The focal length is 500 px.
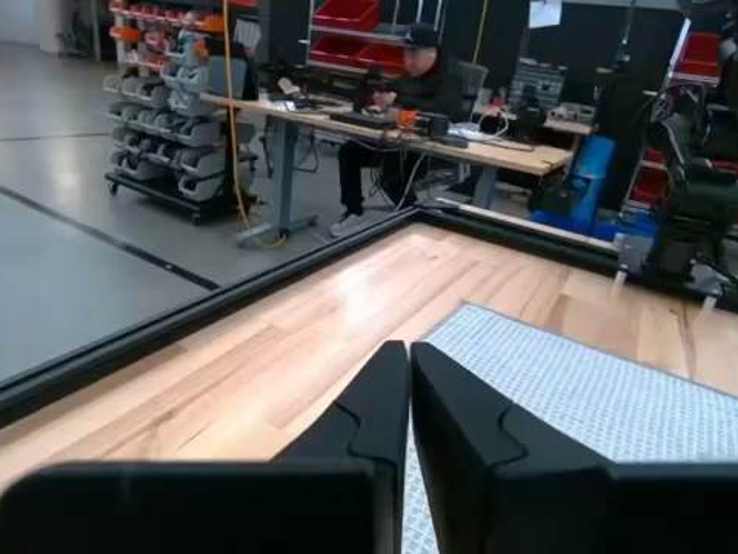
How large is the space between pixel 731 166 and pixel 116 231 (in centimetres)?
272.5

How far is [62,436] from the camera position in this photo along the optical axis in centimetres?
29.4

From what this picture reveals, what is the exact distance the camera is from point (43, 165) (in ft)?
11.391

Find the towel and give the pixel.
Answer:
(606, 403)

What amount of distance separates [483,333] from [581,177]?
94.98 inches

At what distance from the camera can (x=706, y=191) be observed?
600 millimetres

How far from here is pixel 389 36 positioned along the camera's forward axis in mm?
3223

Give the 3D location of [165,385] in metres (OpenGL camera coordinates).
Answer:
(-0.144, -0.077, -0.349)

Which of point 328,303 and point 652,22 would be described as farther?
point 652,22

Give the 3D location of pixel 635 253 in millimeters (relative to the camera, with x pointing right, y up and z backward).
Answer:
(381, 34, -712)

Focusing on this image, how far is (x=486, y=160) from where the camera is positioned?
2.009m

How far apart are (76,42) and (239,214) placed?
13.559 feet

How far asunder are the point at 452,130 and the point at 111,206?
80.80 inches

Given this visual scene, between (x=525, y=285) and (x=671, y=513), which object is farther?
(x=525, y=285)

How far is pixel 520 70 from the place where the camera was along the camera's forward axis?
10.464 feet

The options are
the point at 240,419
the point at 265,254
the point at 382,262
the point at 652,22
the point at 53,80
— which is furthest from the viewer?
the point at 53,80

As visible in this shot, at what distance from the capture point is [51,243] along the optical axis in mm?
2461

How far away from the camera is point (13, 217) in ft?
8.778
